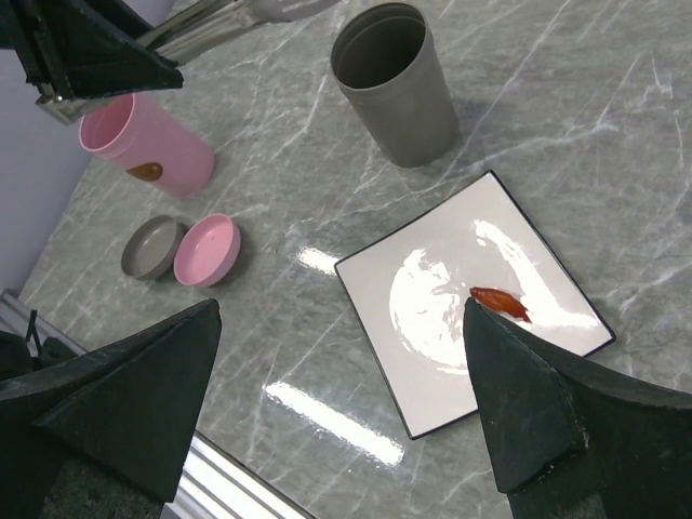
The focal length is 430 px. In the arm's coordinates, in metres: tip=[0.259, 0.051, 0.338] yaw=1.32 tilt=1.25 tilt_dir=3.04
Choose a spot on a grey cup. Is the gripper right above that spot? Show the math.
Grey cup: pixel (385, 65)
Where the gripper would land: (479, 375)
Offset right in the picture ≈ -0.061 m
Offset up in the picture ≈ 0.344 m
Picture right, in the arm's axes = (cos(yaw), sin(yaw)) = (cos(1.32), sin(1.32)) = (0.248, 0.969)
Picture up, in the arm's axes = (-sin(yaw), cos(yaw)) = (-0.969, 0.248)
Move = offset right · picture right + offset up · picture up = -0.061 · (0.248, 0.969) + 0.344 · (-0.969, 0.248) = (-0.348, 0.026) m
Target = tip + move = (0.259, 0.051) + (-0.348, 0.026) = (-0.089, 0.077) m
Length of the move = √((-0.348)² + 0.026²) = 0.349 m
Lined up (within 0.02 m)? 0.349 ≥ 0.02, so no
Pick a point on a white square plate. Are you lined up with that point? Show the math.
White square plate: pixel (407, 283)
Where the gripper would land: (479, 375)
Offset right in the picture ≈ -0.068 m
Offset up in the picture ≈ 0.101 m
Picture right, in the arm's axes = (cos(yaw), sin(yaw)) = (cos(1.32), sin(1.32)) = (0.248, 0.969)
Picture up, in the arm's axes = (-sin(yaw), cos(yaw)) = (-0.969, 0.248)
Move = offset right · picture right + offset up · picture up = -0.068 · (0.248, 0.969) + 0.101 · (-0.969, 0.248) = (-0.115, -0.041) m
Target = tip + move = (0.259, 0.051) + (-0.115, -0.041) = (0.144, 0.010) m
Length of the move = √((-0.115)² + (-0.041)²) = 0.122 m
Lined up (within 0.02 m)? 0.122 ≥ 0.02, so no
